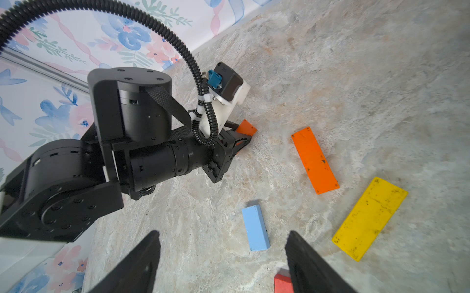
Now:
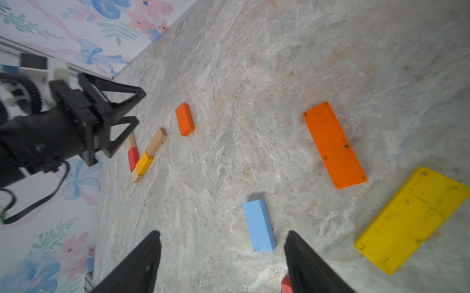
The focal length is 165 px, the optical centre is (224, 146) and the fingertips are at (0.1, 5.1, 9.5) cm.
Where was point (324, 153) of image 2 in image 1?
[308, 166]
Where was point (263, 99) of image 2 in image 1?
[260, 123]
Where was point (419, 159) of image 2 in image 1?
[375, 172]
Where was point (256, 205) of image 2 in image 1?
[253, 210]
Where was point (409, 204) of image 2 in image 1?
[368, 204]
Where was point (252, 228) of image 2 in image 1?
[249, 232]
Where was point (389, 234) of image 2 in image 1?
[355, 228]
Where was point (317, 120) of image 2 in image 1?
[302, 140]
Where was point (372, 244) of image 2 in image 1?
[344, 237]
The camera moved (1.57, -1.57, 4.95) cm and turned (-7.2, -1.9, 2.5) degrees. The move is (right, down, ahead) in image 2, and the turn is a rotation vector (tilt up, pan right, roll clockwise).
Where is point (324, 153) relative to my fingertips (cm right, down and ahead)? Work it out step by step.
In image 1: (308, 166)
Lens distortion: small, but non-square pixels can throw off triangulation
Estimated depth ≈ 18.8 cm
Right of the camera = (x − centre x) × depth ÷ focal length = (324 − 224) × 18.8 ÷ 165 = 11.4 cm
Down from the camera = (y − centre y) × depth ÷ focal length = (153 − 146) × 18.8 ÷ 165 = 0.8 cm
From the fingertips = (right, down, depth) − fingertips = (11.4, 0.8, 18.8) − (0.1, 5.1, 9.5) = (11.3, -4.3, 9.3) cm
Is that point where the fingertips would close? no
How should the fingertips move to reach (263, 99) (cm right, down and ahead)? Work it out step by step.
In image 1: (260, 123)
Lens distortion: small
With the camera's turn undone = (260, 123) rotated by (7.2, 1.9, -2.5) degrees = (265, 99)
Disparity in x = 265 − 263 = 2 px, too small to triangulate
Estimated depth ≈ 25.4 cm
Right of the camera ≈ 6.0 cm
Down from the camera ≈ -6.7 cm
From the fingertips = (right, down, depth) − fingertips = (6.0, -6.7, 25.4) − (0.1, 5.1, 9.5) = (5.9, -11.8, 15.9) cm
Is that point where the fingertips would close? no
